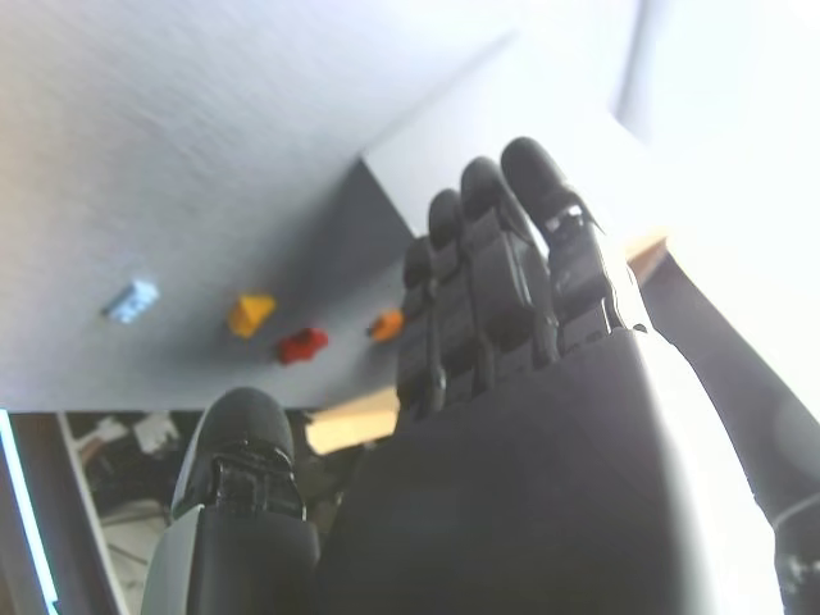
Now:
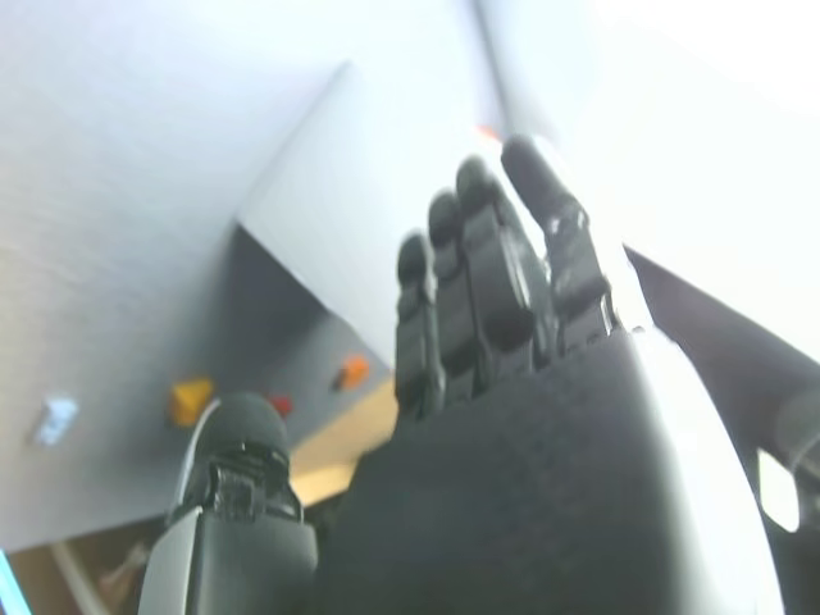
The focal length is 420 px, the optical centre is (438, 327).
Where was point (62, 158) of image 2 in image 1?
[241, 50]
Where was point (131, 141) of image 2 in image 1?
[305, 51]
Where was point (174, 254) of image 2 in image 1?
[295, 172]
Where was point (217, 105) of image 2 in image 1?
[390, 38]
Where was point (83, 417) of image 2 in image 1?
[159, 304]
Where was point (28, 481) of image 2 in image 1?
[87, 350]
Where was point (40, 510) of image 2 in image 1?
[86, 380]
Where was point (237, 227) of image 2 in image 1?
[358, 162]
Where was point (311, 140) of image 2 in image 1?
[458, 96]
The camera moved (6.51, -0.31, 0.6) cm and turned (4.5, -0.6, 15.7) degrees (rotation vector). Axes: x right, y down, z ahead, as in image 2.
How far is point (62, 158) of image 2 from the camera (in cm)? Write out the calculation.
Same point in image 1: (241, 50)
Lens distortion: small
With the camera's turn undone = (241, 50) rotated by (-4.5, 0.6, -15.7) degrees = (194, 155)
Disparity in x = 194 - 62 = 132 px
Pixels from centre = 194 - 438 = -244 px
Depth = (focal length * move right - pixels from centre * move ahead) / disparity = (420 * 6.51 - (-244) * 0.6) / 132 = (2734.2 - (-146.4)) / 132 = 2880.6 / 132 = 21.8 cm
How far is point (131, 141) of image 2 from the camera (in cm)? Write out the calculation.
Same point in image 1: (305, 51)
Lens distortion: small
With the camera's turn undone = (305, 51) rotated by (-4.5, 0.6, -15.7) degrees = (253, 139)
Disparity in x = 253 - 131 = 122 px
Pixels from centre = 253 - 438 = -185 px
Depth = (focal length * move right - pixels from centre * move ahead) / disparity = (420 * 6.51 - (-185) * 0.6) / 122 = (2734.2 - (-111)) / 122 = 2845.2 / 122 = 23.3 cm
